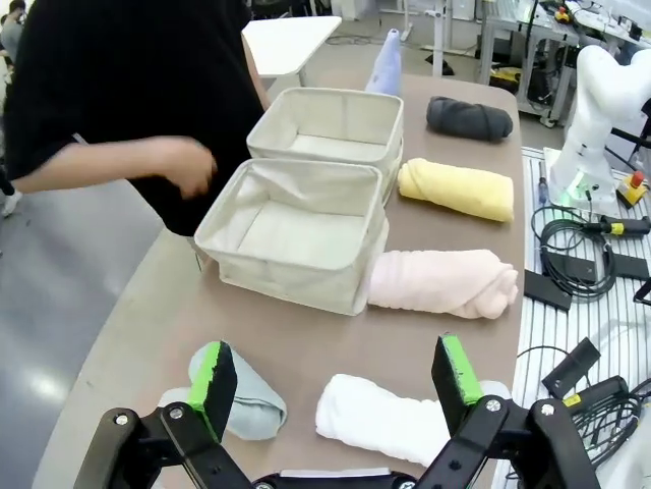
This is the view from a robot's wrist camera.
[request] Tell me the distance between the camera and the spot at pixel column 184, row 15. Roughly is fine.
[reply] 502 millimetres
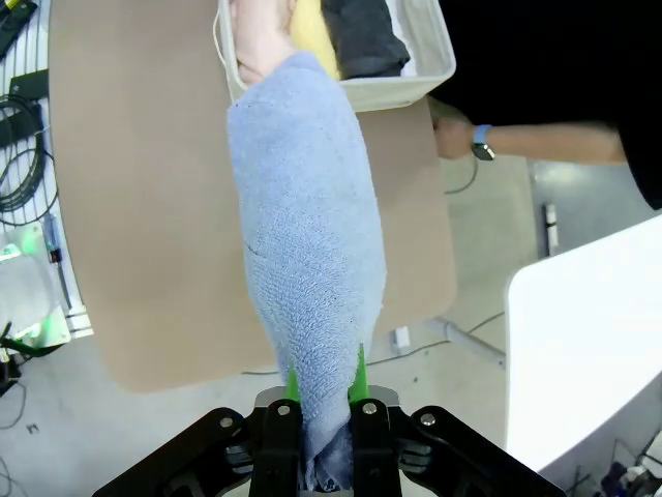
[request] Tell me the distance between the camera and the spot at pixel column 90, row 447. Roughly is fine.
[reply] 1293 millimetres
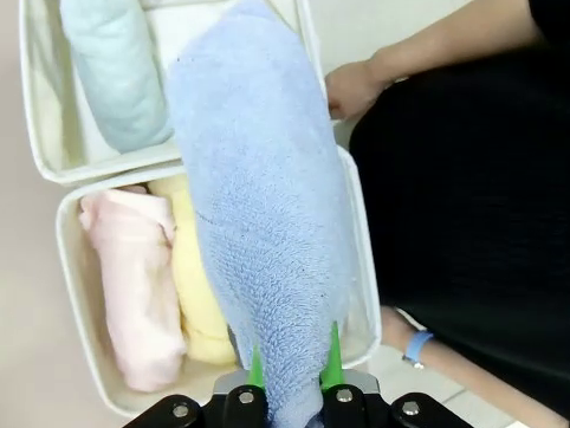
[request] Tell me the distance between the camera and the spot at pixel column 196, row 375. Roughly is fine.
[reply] 423 millimetres
